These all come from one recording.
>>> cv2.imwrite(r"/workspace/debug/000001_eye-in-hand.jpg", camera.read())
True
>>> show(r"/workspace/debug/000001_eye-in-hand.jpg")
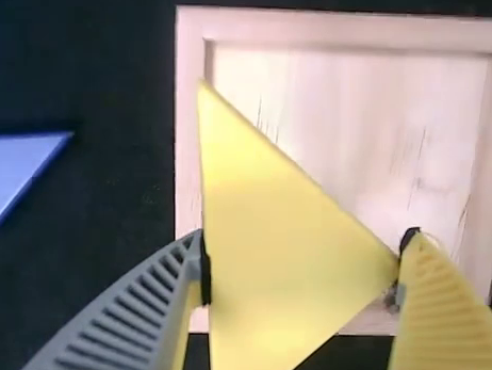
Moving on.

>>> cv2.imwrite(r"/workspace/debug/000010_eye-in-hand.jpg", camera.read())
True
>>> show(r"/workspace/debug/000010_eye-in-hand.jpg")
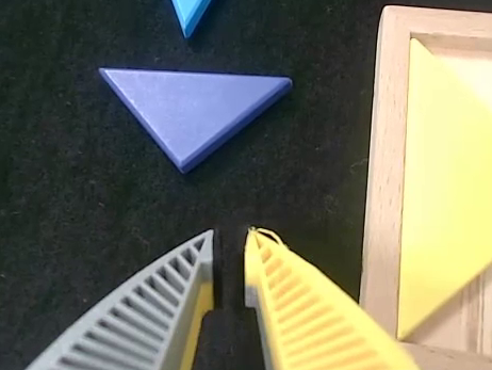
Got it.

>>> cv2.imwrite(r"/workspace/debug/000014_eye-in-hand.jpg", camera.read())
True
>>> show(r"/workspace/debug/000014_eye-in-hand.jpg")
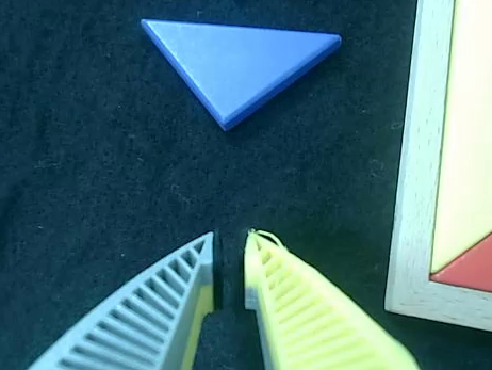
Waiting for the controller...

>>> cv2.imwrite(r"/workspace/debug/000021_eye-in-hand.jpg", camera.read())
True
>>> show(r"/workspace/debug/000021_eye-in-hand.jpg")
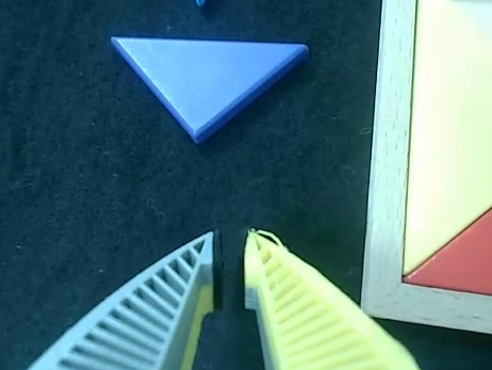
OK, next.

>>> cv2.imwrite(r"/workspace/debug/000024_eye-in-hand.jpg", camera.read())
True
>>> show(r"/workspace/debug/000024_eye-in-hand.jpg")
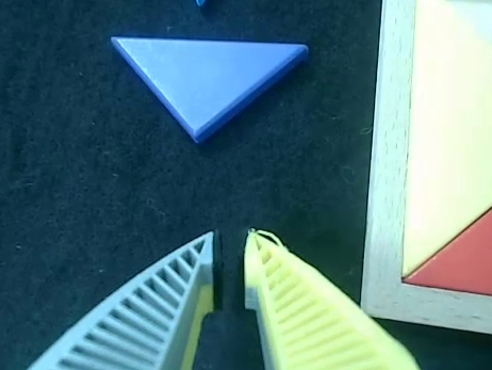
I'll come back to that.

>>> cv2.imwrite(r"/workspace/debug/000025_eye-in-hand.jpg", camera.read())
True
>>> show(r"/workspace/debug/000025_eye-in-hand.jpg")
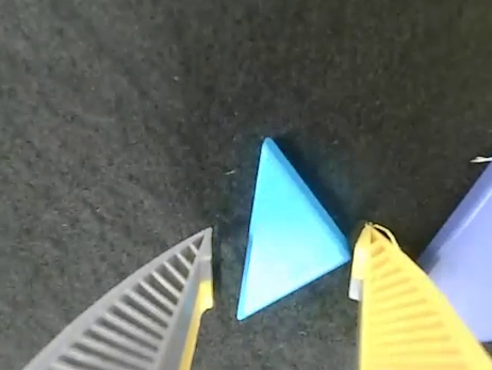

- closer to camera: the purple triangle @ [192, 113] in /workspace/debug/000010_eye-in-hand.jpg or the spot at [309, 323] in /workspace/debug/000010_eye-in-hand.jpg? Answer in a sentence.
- It looks like the spot at [309, 323] in /workspace/debug/000010_eye-in-hand.jpg is nearer.
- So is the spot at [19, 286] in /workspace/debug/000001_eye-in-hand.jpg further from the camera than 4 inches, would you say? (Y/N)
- Y
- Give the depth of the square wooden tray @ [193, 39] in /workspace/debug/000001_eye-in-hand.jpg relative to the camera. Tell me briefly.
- Somewhere near 6.2 inches.
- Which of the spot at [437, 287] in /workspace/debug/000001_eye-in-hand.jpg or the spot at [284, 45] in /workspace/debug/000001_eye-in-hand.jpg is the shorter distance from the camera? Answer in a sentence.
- The spot at [437, 287] in /workspace/debug/000001_eye-in-hand.jpg is closest.
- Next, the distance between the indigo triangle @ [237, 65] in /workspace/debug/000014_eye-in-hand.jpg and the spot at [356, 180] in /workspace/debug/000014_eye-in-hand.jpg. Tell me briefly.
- approx 2.0 inches
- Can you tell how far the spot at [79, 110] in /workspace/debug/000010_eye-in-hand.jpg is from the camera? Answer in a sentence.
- I'd estimate 6.6 inches.
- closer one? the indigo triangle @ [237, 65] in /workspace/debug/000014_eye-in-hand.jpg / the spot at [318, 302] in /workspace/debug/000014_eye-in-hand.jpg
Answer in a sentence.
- Pretty sure it's the spot at [318, 302] in /workspace/debug/000014_eye-in-hand.jpg.
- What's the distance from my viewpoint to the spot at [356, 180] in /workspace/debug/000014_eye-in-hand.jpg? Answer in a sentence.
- The spot at [356, 180] in /workspace/debug/000014_eye-in-hand.jpg sits about 5.9 inches away.
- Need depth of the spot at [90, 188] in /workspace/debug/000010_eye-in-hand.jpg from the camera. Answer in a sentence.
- The depth is 6.3 inches.
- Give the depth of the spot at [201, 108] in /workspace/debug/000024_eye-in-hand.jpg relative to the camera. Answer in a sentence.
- Its depth is about 5.9 inches.
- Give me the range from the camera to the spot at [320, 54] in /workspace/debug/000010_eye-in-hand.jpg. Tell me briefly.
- About 6.6 inches from the camera.
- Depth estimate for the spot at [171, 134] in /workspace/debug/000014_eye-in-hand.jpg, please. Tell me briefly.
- About 6.2 inches.
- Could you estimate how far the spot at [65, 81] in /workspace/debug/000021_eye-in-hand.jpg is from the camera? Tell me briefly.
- Estimated at 6.6 inches.
